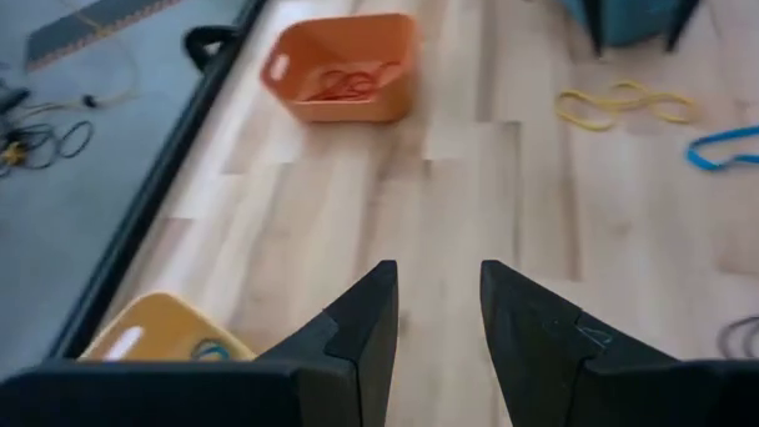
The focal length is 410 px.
Query: the orange basket @ (x=340, y=66) relative to the jaws, all three axes please
Result: Left 0.084 meters, up 0.047 meters, forward 0.395 meters
Query: From the wrist camera, does the blue basket @ (x=639, y=0) show up left or right of the gripper?
Result: Right
Query: Would the gripper still be short of the blue basket @ (x=639, y=0) after advancing 0.7 meters in the direction it points? Return a boolean.
Result: False
